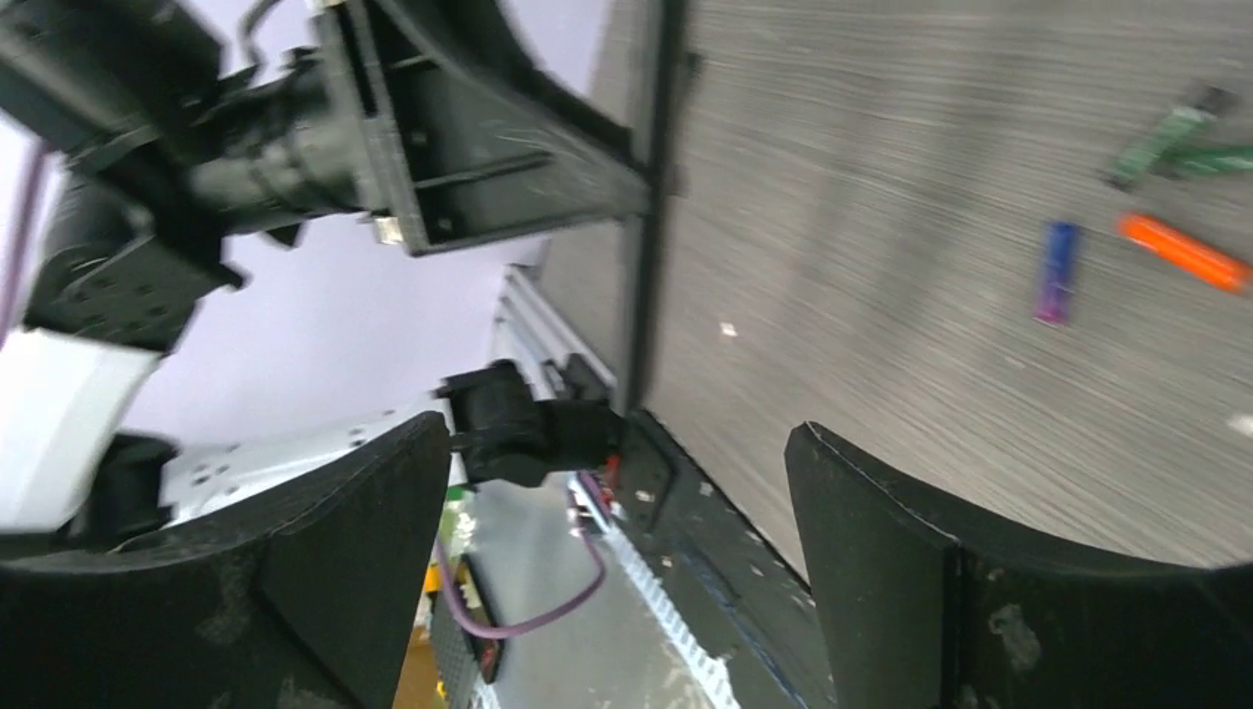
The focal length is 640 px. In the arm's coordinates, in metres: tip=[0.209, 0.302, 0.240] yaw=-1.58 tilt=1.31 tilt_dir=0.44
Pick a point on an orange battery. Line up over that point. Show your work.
Orange battery: pixel (1224, 272)
Spot straight below the gripper: (1076, 449)
Offset right in the image: about 0.057 m
Offset up in the image: about 0.060 m
Image right, in the arm's axes = (cos(yaw), sin(yaw)) = (cos(-1.58), sin(-1.58)) = (-0.009, -1.000)
Image up, in the arm's axes = (-sin(yaw), cos(yaw)) = (1.000, -0.009)
Move = offset right * image right + offset up * image up = 0.057 * (-0.009, -1.000) + 0.060 * (1.000, -0.009) = (0.059, -0.058) m
Goal = tip + move = (0.209, 0.302) + (0.059, -0.058) = (0.268, 0.244) m
Length of the move = sqrt(0.059^2 + (-0.058)^2) = 0.083 m
Lined up before the move (within 0.02 m)? 0.083 >= 0.02, so no
